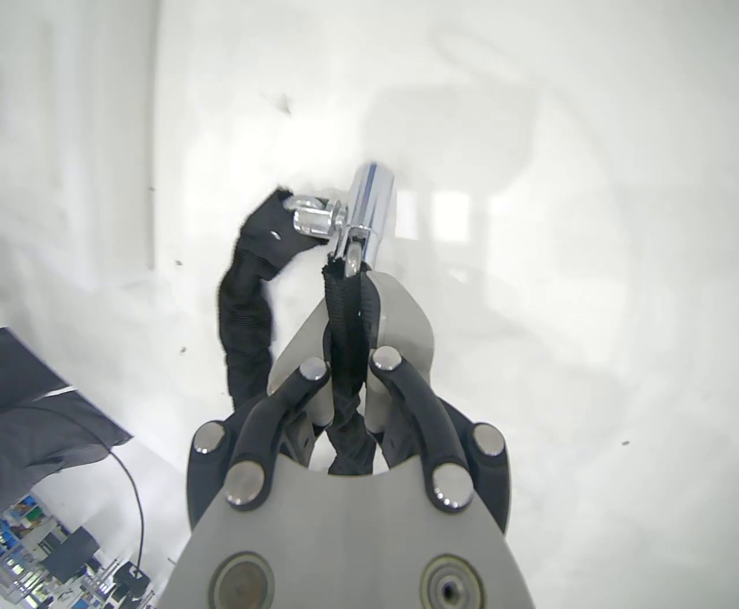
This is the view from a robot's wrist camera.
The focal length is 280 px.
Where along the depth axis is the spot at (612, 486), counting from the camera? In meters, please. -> About 0.153 m.
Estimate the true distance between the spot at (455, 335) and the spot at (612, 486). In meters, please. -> Roughly 0.142 m in a straight line.
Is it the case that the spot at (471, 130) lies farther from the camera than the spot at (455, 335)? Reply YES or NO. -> NO
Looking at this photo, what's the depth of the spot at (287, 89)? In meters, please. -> That's 0.135 m.
